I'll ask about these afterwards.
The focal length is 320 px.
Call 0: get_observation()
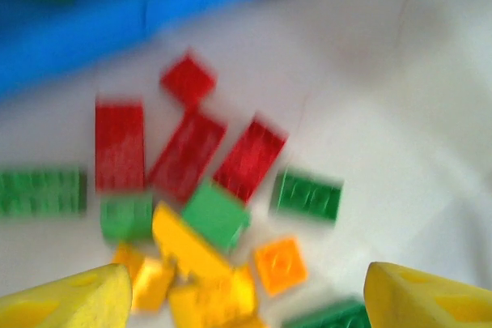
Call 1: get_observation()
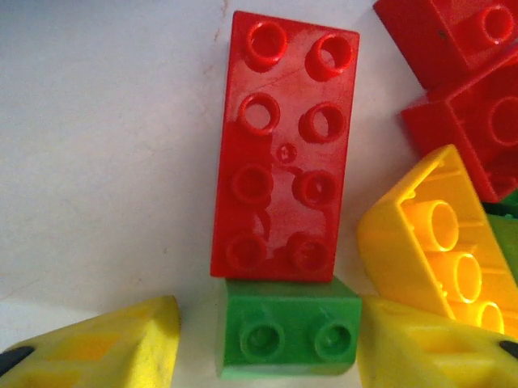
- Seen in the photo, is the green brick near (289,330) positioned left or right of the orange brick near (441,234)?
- left
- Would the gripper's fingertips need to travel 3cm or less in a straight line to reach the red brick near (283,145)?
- no
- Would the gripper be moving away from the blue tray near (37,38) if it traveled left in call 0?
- no
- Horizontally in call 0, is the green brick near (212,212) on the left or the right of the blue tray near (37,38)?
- right
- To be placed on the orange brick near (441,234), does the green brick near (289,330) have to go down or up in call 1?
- up
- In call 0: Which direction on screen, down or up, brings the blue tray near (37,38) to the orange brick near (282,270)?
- down
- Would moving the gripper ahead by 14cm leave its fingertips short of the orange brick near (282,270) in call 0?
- no
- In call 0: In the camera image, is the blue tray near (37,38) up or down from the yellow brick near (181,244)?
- up
